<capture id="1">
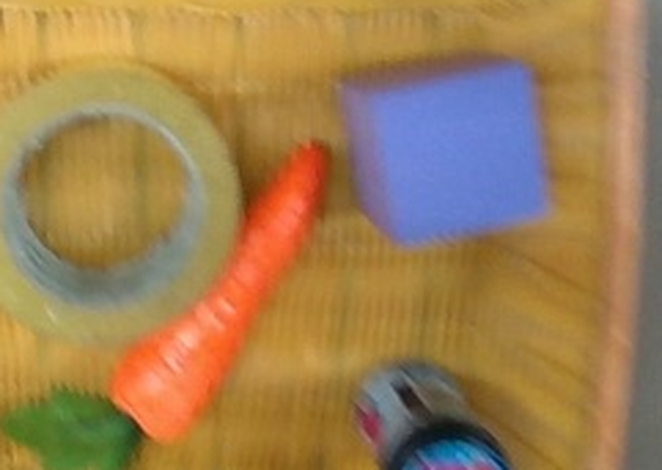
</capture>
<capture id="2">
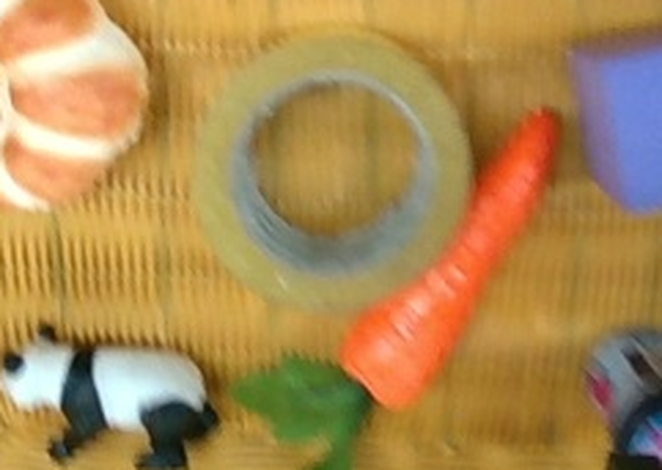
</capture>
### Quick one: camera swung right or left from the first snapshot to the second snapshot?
Left

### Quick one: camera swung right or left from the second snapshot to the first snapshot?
Right

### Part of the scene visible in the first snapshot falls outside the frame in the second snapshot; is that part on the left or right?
Right

